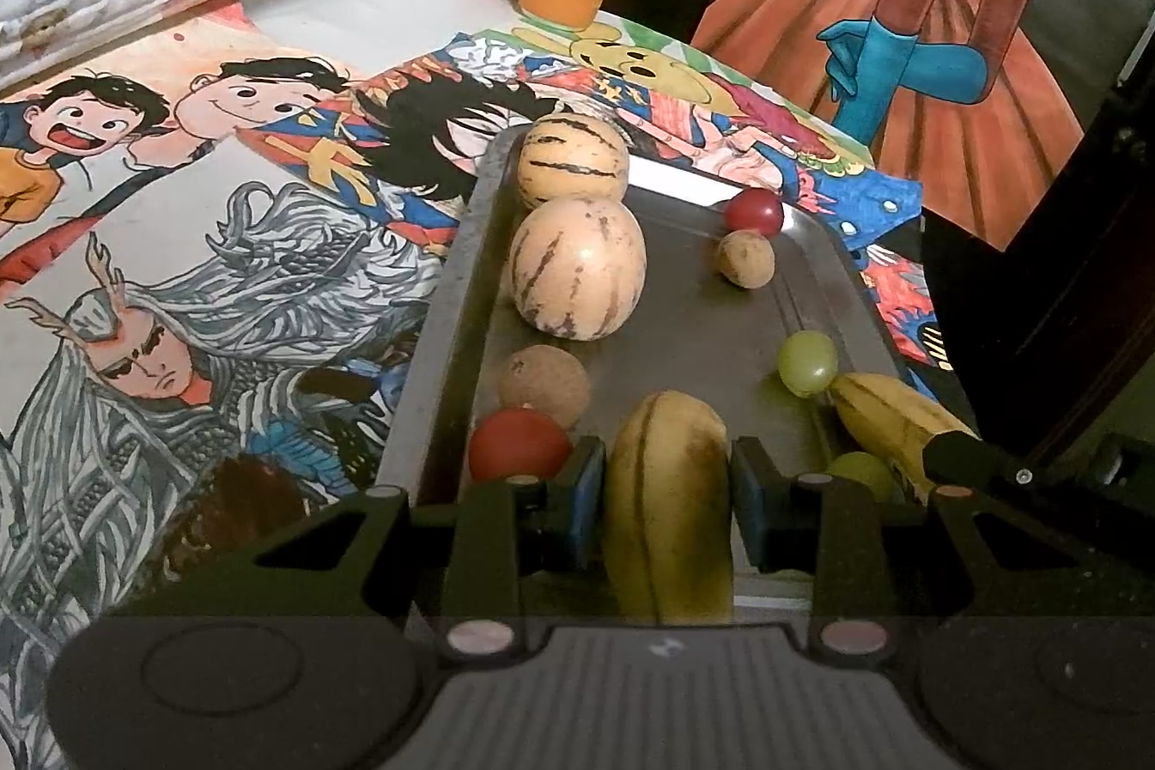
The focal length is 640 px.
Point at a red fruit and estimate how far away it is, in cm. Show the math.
Location: (754, 209)
Opposite edges: (725, 205), (783, 215)
Apparent span = √((783 − 725)² + (215 − 205)²) = 59 px
True span ≈ 3.2 cm
Depth = focal length × true span / apparent span = 640 × 3.2 / 59 = 34.7 cm
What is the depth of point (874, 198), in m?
0.444
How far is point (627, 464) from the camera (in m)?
0.140
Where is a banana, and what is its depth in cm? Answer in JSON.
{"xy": [668, 511], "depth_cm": 13.1}
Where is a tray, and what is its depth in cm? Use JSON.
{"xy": [702, 336], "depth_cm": 26.9}
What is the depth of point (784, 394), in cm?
25.9
